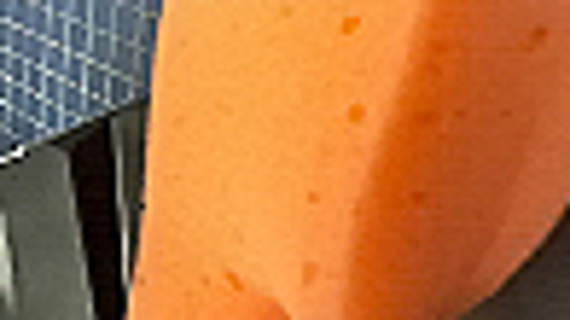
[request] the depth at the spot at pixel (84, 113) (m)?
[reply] The depth of the spot at pixel (84, 113) is 0.81 m.
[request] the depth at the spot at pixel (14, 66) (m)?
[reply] The depth of the spot at pixel (14, 66) is 0.89 m.
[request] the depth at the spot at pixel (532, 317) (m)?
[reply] The depth of the spot at pixel (532, 317) is 0.24 m.
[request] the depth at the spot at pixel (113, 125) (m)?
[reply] The depth of the spot at pixel (113, 125) is 0.45 m.
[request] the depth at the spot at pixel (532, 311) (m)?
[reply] The depth of the spot at pixel (532, 311) is 0.24 m.
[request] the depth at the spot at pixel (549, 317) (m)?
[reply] The depth of the spot at pixel (549, 317) is 0.23 m.
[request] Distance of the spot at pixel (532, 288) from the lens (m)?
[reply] Along the camera's viewing axis, the spot at pixel (532, 288) is 0.23 m out.
